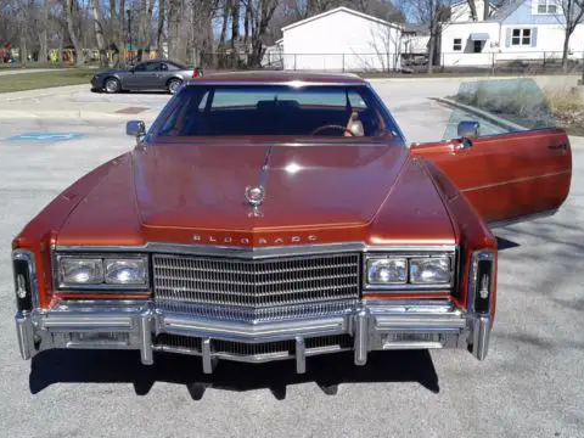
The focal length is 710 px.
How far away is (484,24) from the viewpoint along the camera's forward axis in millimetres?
51704

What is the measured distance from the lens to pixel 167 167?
4.13m

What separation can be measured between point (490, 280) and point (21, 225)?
537 centimetres

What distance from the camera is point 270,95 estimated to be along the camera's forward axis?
5.07m

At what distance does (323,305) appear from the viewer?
326cm

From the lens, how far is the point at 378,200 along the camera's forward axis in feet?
11.6

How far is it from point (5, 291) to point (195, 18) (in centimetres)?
3711

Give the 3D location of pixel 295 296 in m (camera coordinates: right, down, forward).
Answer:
(0.01, 0.35, 3.23)

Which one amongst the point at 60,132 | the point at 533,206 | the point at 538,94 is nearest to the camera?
the point at 533,206

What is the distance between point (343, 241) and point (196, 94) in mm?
2385

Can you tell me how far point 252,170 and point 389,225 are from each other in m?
0.97

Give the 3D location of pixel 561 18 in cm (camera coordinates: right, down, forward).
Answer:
(1913, -1421, 5061)

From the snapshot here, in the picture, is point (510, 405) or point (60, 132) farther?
point (60, 132)

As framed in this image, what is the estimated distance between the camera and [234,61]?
4565cm

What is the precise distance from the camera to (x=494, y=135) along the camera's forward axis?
5570 millimetres

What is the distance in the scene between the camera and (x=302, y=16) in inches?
2904

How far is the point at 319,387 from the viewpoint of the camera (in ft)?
12.3

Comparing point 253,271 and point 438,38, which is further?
point 438,38

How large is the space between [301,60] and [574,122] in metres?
35.9

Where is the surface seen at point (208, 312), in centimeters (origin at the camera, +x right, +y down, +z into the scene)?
(-38, 43, 324)

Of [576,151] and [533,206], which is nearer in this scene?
[533,206]

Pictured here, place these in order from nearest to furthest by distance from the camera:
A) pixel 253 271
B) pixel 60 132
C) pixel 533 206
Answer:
1. pixel 253 271
2. pixel 533 206
3. pixel 60 132

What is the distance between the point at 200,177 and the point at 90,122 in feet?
49.0
